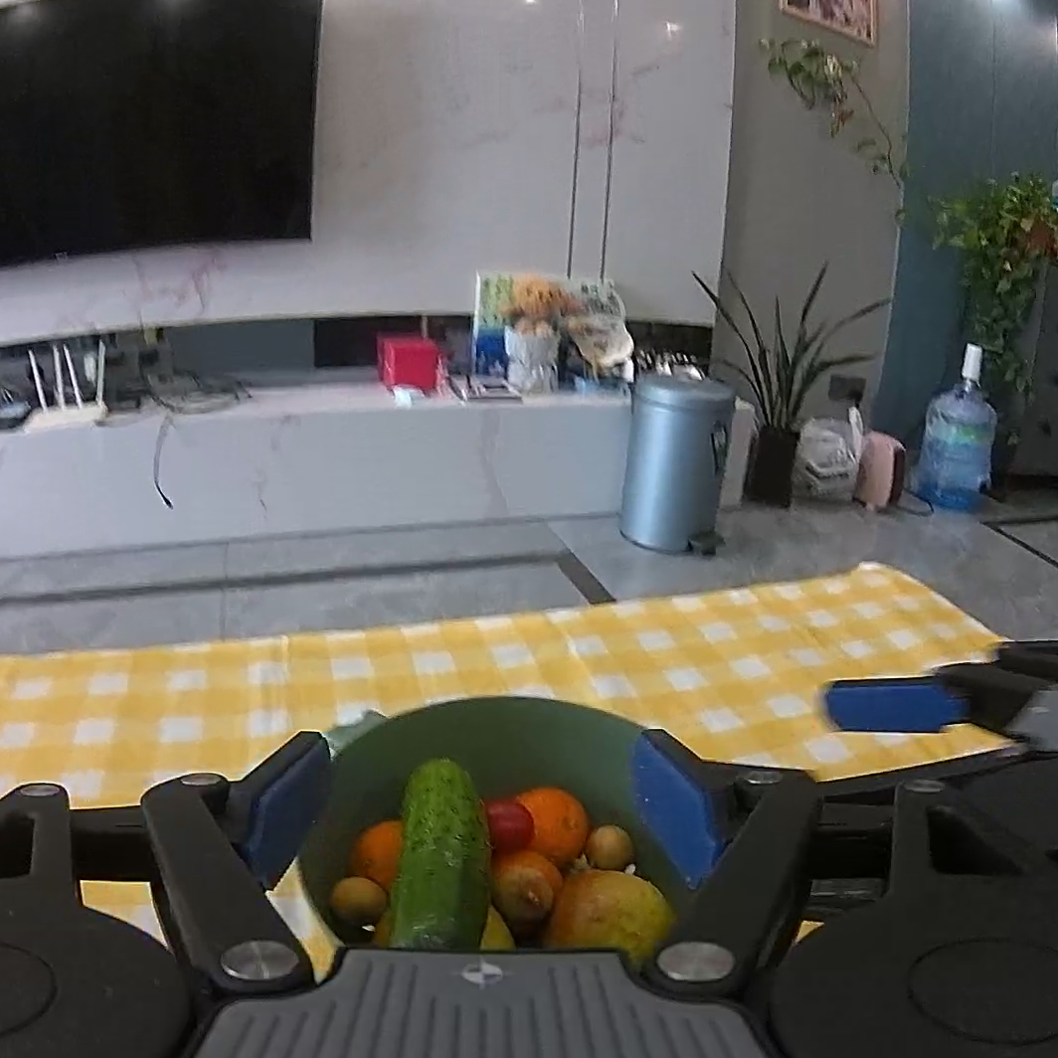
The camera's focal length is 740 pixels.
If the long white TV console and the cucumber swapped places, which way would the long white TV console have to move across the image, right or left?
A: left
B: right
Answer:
B
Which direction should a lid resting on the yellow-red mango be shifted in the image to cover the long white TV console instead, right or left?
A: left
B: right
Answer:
A
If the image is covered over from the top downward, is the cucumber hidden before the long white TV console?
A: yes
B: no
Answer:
B
